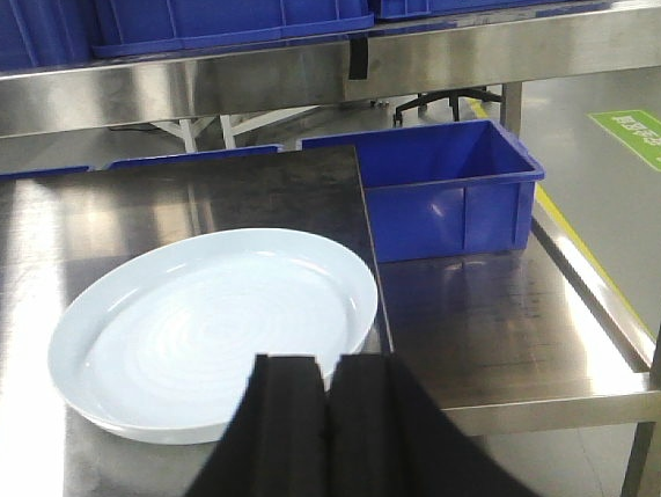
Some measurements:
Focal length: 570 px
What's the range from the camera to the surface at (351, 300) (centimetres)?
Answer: Around 34.5 centimetres.
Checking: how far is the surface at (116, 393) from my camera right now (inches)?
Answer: The surface at (116, 393) sits about 11.9 inches away.
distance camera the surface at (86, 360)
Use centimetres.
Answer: The surface at (86, 360) sits about 32.3 centimetres away.
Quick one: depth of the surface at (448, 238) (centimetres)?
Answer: 119.1 centimetres.
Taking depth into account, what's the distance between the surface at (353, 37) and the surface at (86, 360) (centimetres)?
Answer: roughly 39.5 centimetres
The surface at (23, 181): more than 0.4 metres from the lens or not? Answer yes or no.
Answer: yes
